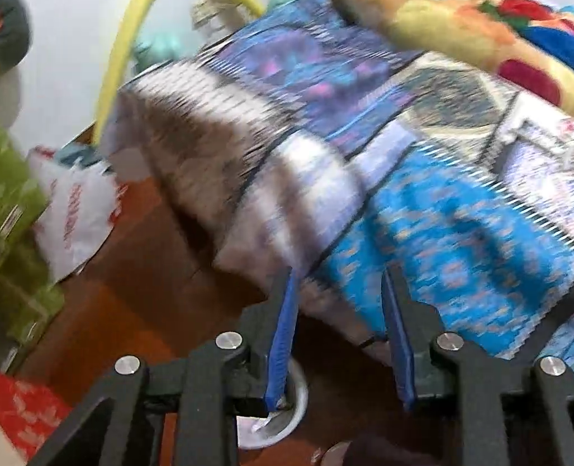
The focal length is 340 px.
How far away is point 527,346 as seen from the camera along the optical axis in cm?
31.1

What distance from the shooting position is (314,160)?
1.127 ft

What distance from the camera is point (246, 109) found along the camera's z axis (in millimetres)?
355

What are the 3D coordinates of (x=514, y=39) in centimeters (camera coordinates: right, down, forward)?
(41.8, -35.7, 46.1)

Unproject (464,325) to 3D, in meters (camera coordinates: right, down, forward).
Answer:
(0.189, 0.107, 0.330)

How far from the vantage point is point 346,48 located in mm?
483

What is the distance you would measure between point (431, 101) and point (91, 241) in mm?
837

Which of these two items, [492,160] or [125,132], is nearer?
[492,160]

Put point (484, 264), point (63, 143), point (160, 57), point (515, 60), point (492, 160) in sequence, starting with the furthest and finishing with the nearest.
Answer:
point (63, 143) → point (160, 57) → point (515, 60) → point (492, 160) → point (484, 264)

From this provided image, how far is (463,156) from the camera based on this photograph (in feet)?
1.22

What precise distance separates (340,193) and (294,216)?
53 mm

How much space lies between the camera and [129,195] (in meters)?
0.92

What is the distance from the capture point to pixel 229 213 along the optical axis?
1.301 ft

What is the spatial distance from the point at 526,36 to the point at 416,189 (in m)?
0.53

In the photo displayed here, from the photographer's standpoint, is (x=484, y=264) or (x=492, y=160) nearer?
(x=484, y=264)

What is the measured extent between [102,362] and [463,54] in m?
1.00

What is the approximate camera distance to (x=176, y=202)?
519 mm

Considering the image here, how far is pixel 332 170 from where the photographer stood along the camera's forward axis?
34.9cm

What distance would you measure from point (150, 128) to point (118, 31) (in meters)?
0.69

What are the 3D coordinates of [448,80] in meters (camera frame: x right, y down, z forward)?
(0.251, -0.239, 0.458)

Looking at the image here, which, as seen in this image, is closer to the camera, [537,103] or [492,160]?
[492,160]

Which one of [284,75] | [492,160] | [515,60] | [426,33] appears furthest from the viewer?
[426,33]

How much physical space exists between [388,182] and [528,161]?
8.29 inches
